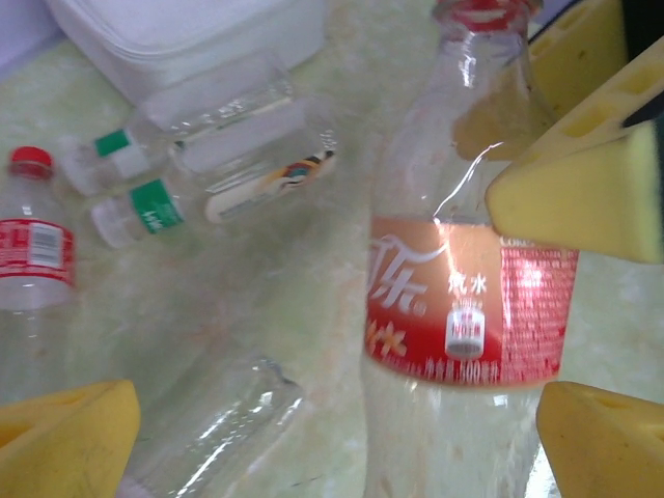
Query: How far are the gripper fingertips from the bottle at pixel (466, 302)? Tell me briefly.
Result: The distance separating the bottle at pixel (466, 302) from the fingertips is 4.1 cm.
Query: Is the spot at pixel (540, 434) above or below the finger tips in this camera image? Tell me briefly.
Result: The spot at pixel (540, 434) appears below the finger tips in the camera image.
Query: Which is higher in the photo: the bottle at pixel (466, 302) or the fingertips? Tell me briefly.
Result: The bottle at pixel (466, 302) is higher in the photo.
